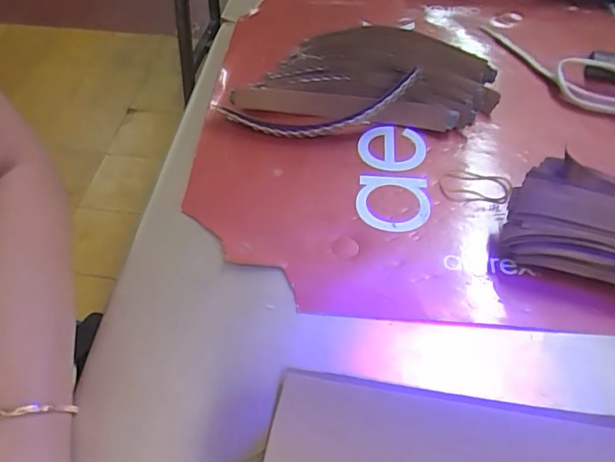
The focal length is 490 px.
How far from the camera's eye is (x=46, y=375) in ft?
0.83

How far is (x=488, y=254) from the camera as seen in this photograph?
0.34m

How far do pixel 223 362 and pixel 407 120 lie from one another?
0.25m

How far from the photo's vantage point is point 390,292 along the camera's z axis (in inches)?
12.86

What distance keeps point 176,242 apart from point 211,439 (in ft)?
0.47

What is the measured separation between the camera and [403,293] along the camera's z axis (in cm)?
32.7

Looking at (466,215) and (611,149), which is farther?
(611,149)

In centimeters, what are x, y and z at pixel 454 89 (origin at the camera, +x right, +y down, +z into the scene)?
(12.2, -11.7, 41.0)

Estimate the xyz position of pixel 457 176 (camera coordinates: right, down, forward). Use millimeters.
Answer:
(118, -43, 388)

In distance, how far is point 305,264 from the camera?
1.119 ft

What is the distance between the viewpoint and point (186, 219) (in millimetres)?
367

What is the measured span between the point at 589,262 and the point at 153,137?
1276 millimetres

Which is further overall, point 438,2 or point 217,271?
point 438,2

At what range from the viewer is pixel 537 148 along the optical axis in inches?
16.23

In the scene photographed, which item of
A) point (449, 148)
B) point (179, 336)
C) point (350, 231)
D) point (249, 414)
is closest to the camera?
point (249, 414)

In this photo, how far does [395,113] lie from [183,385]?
10.52 inches

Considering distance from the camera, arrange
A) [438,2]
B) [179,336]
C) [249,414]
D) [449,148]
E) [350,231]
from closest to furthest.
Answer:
1. [249,414]
2. [179,336]
3. [350,231]
4. [449,148]
5. [438,2]

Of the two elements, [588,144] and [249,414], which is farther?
[588,144]

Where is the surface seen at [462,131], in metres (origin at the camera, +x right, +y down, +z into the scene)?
(0.129, -0.083, 0.410)

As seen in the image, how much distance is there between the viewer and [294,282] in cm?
33.1

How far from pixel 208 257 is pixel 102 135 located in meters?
1.29

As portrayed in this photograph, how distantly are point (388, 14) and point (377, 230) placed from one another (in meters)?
0.32

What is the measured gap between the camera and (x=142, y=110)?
1501mm
